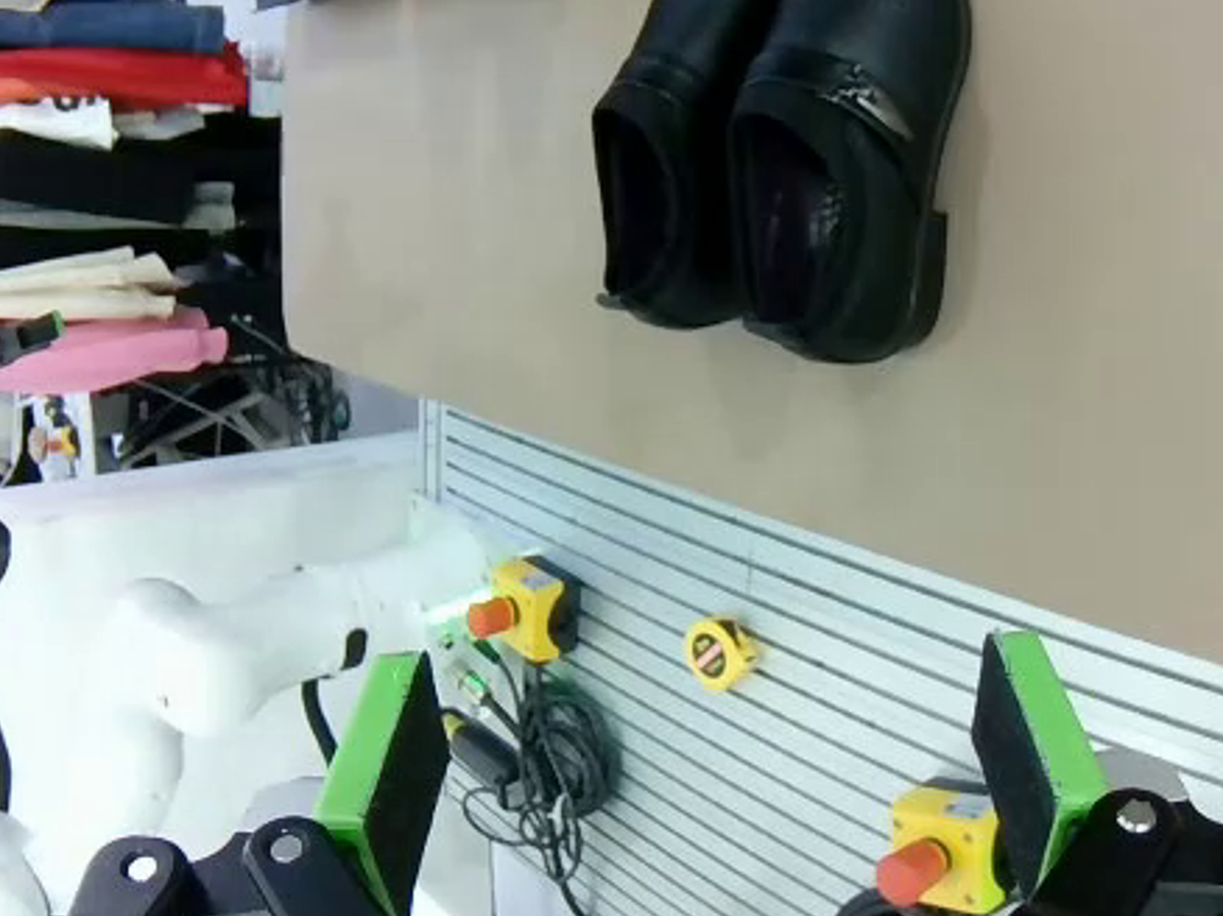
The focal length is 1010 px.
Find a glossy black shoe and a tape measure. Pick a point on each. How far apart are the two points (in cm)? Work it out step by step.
Glossy black shoe: pixel (850, 90), depth ≈ 43.5 cm
Tape measure: pixel (721, 654), depth ≈ 81.3 cm
Difference across the image ≈ 36.1 cm
Depth difference = 81.3 − 43.5 = 37.8 cm
Total distance = √(difference across the image² + depth difference²) = √(36.1² + 37.8²) = 52.3 cm
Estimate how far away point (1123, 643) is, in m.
0.578
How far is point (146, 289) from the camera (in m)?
1.771
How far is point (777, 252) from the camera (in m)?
0.469
